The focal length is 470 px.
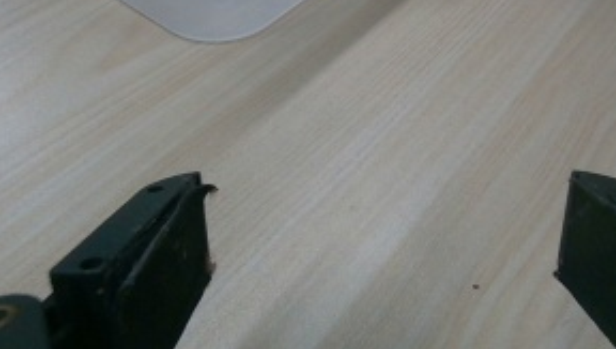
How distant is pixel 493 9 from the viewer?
20.8 centimetres

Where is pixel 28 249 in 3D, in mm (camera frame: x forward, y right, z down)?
(147, -83, 22)

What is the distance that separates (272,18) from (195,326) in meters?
0.13

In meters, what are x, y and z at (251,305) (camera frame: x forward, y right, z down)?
(0.136, -0.016, 0.037)

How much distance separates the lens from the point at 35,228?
151 mm

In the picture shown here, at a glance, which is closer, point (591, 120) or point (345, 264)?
point (345, 264)

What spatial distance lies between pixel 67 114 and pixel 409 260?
0.436ft

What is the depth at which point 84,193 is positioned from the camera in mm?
158

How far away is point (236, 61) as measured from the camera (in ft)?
0.62

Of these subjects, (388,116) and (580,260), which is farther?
(388,116)

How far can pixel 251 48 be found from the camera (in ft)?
0.64

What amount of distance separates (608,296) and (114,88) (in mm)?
173

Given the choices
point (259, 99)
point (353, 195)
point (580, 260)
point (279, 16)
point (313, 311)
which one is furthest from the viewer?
point (279, 16)

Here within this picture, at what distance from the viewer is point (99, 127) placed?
173 millimetres

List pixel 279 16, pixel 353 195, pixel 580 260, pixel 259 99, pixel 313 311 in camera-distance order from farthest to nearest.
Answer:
1. pixel 279 16
2. pixel 259 99
3. pixel 353 195
4. pixel 313 311
5. pixel 580 260

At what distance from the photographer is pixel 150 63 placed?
0.625 feet

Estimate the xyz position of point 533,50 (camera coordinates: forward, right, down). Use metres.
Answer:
(0.193, 0.098, -0.054)

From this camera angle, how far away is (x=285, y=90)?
0.595ft

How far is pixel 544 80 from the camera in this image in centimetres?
18.3

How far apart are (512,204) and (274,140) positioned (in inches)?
3.36

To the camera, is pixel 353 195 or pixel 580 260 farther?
pixel 353 195

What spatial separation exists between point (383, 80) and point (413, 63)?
0.02m

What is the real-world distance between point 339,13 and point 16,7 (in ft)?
0.46
